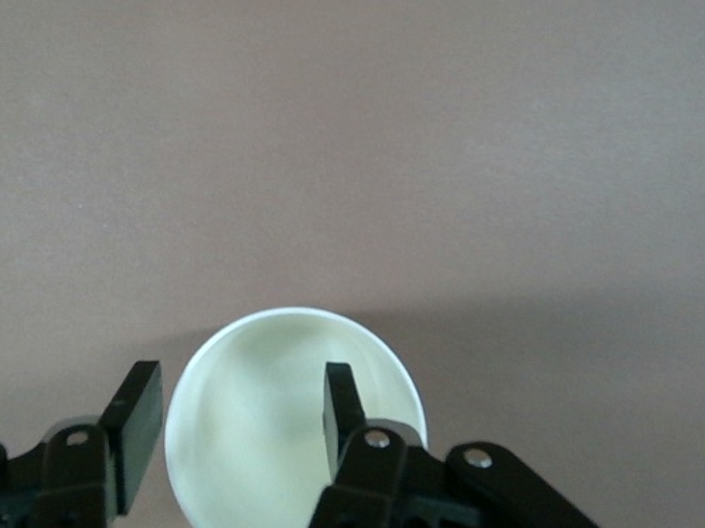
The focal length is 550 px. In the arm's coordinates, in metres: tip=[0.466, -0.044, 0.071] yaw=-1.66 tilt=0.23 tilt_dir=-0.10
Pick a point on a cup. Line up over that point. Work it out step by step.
Cup: at (247, 448)
Spot straight below the gripper: (249, 379)
Offset right in the picture ≈ -0.001 m
Offset up in the picture ≈ -0.022 m
Picture right, in the arm's axes = (cos(yaw), sin(yaw)) = (cos(-1.66), sin(-1.66)) = (-0.089, -0.996)
Picture up, in the arm's axes = (-sin(yaw), cos(yaw)) = (0.996, -0.089)
Move = offset right × picture right + offset up × picture up = -0.001 × (-0.089, -0.996) + (-0.022) × (0.996, -0.089) = (-0.022, 0.003) m
New position = tip + move = (0.466, -0.044) + (-0.022, 0.003) = (0.444, -0.041) m
Length of the move = √((-0.022)² + 0.003²) = 0.022 m
Lined up before the move (within 0.02 m)? 0.022 ≥ 0.02, so no
